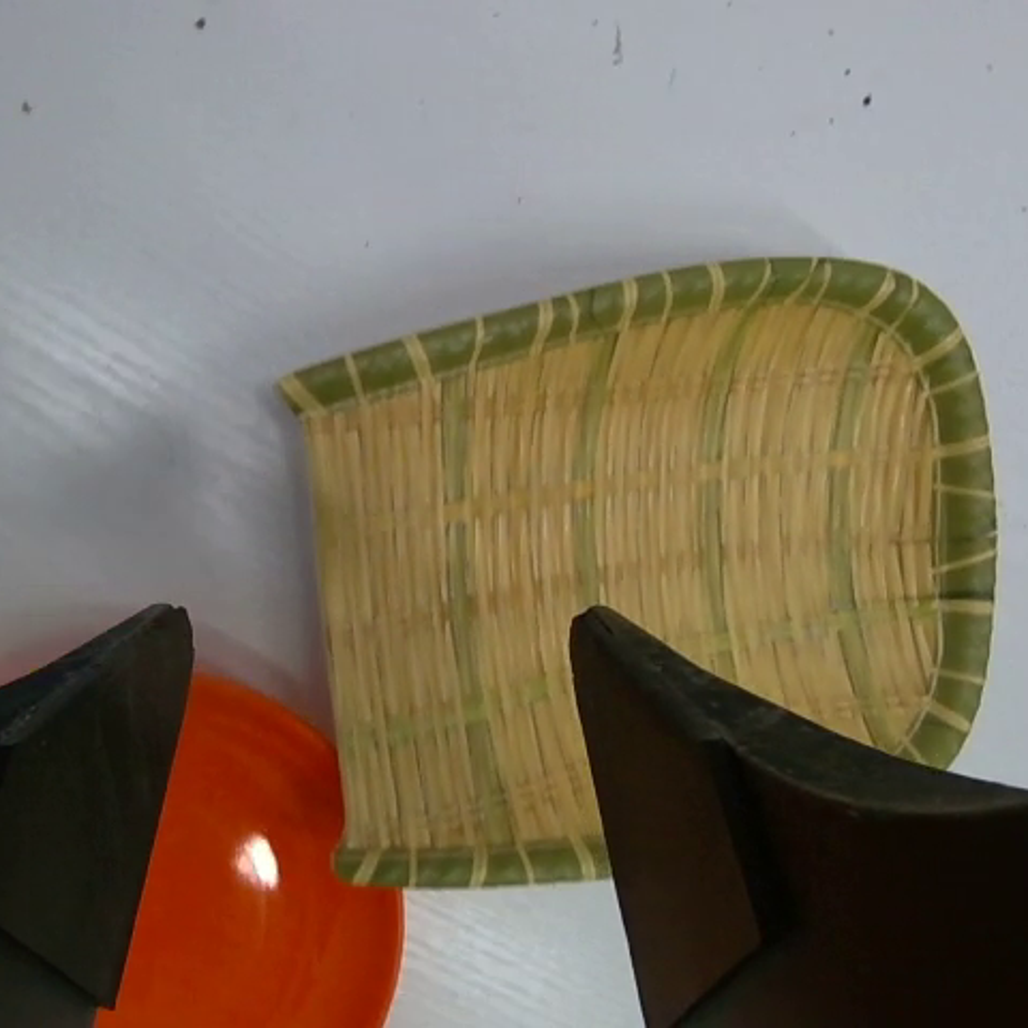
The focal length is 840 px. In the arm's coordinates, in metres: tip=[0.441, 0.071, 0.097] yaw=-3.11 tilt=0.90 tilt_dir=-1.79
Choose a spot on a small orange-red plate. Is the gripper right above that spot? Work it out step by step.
Small orange-red plate: at (251, 936)
Going straight down, the gripper lands at: (320, 588)
Offset right in the image ~ -0.016 m
Offset up in the image ~ -0.096 m
Image right, in the arm's axes = (cos(yaw), sin(yaw)) = (cos(-3.11), sin(-3.11)) = (-1.000, -0.032)
Image up, in the arm's axes = (-sin(yaw), cos(yaw)) = (0.032, -1.000)
Move = offset right * image right + offset up * image up = -0.016 * (-1.000, -0.032) + (-0.096) * (0.032, -1.000) = (0.013, 0.097) m
Goal = tip + move = (0.441, 0.071) + (0.013, 0.097) = (0.454, 0.168) m
Length of the move = sqrt(0.013**2 + 0.097**2) = 0.098 m
Lined up (within 0.02 m)? 0.098 >= 0.02, so no
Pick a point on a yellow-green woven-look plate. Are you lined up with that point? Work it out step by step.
Yellow-green woven-look plate: at (733, 455)
Going straight down, the gripper lands at: (320, 588)
Offset right in the image ~ 0.126 m
Offset up in the image ~ 0.034 m
Image right, in the arm's axes = (cos(yaw), sin(yaw)) = (cos(-3.11), sin(-3.11)) = (-1.000, -0.032)
Image up, in the arm's axes = (-sin(yaw), cos(yaw)) = (0.032, -1.000)
Move = offset right * image right + offset up * image up = 0.126 * (-1.000, -0.032) + 0.034 * (0.032, -1.000) = (-0.125, -0.038) m
Goal = tip + move = (0.441, 0.071) + (-0.125, -0.038) = (0.316, 0.033) m
Length of the move = sqrt((-0.125)**2 + (-0.038)**2) = 0.131 m
Lined up (within 0.02 m)? 0.131 >= 0.02, so no
